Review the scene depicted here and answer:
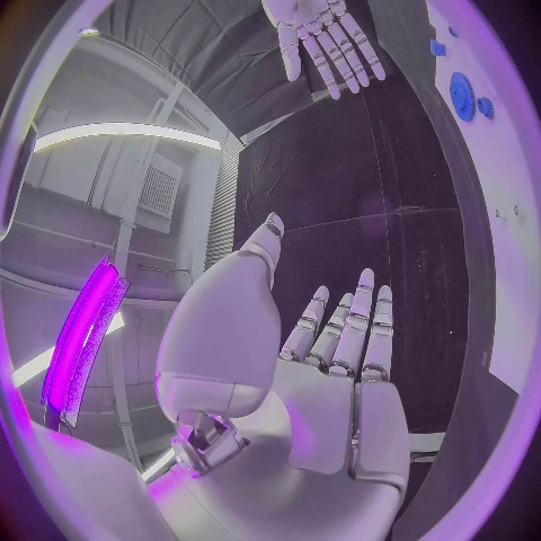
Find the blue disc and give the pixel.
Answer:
(462,97)

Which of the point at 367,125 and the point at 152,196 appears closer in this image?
the point at 367,125

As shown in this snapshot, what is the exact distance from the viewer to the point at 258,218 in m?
1.050

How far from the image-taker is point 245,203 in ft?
3.808

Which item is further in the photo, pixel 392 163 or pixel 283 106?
pixel 283 106

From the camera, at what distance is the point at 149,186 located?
1.575 meters

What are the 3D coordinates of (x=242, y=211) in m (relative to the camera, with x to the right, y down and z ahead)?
(-0.236, -0.381, 1.171)

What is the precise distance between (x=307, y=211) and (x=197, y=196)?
1699 millimetres

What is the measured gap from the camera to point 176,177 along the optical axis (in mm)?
1853

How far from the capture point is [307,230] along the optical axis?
31.92 inches

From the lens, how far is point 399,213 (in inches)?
20.15

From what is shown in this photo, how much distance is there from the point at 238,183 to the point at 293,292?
91.7cm

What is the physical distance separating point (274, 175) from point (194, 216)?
1383 millimetres

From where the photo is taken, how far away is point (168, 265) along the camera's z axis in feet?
6.489

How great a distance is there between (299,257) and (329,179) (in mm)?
381

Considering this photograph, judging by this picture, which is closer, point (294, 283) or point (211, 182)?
point (294, 283)

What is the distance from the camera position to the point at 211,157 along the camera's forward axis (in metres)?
1.850

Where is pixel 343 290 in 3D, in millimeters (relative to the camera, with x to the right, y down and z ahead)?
(326, 71, 663)
